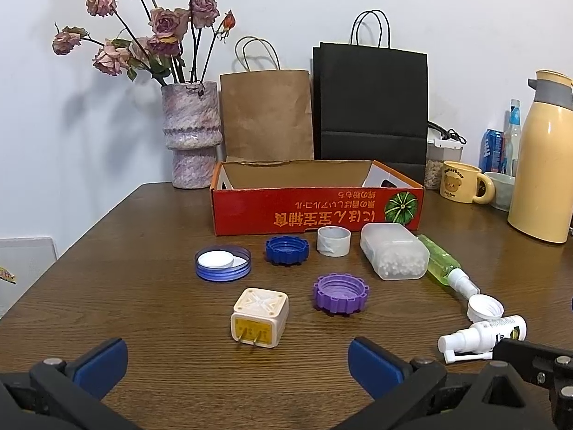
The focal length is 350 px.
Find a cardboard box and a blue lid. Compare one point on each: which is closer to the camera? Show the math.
Cardboard box: pixel (285, 197), depth ≈ 49.4 cm
Blue lid: pixel (283, 249), depth ≈ 44.8 cm
Depths: 44.8 < 49.4
Closer: blue lid
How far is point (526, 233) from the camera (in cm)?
48.8
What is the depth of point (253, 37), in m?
0.730
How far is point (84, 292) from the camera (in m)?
0.390
